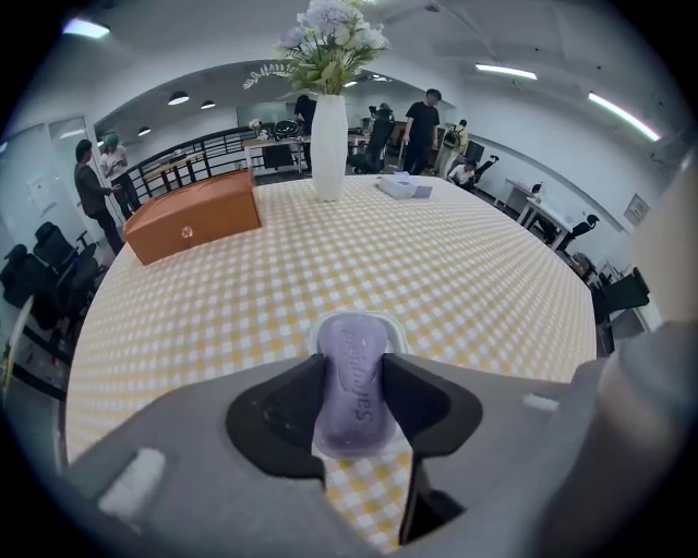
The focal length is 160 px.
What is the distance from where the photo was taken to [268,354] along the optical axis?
0.133 metres

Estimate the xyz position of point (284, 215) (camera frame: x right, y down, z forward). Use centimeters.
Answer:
(-13.8, -12.1, 30.8)

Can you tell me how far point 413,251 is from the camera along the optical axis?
25.8 cm

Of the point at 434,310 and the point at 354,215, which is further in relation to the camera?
the point at 354,215

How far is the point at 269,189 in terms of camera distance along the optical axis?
0.412m

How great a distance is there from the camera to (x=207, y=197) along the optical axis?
20.0 cm

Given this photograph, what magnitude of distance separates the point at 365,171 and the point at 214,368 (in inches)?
99.92

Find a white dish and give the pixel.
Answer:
(399, 336)

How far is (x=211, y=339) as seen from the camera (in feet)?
0.435

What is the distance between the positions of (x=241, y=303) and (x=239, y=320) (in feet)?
0.075

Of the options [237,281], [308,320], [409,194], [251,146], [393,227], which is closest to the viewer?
[308,320]

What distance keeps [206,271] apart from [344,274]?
0.653ft

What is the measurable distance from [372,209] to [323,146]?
167mm

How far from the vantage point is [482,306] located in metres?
0.189

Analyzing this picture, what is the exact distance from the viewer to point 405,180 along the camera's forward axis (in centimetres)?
43.5

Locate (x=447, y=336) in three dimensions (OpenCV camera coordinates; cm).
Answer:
(10.3, 6.7, 15.9)

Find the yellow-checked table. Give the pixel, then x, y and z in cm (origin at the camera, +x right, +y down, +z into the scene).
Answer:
(457, 271), at (16.4, -0.5, 23.3)

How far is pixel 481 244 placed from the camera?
11.93 inches

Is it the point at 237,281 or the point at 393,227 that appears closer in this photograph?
the point at 237,281
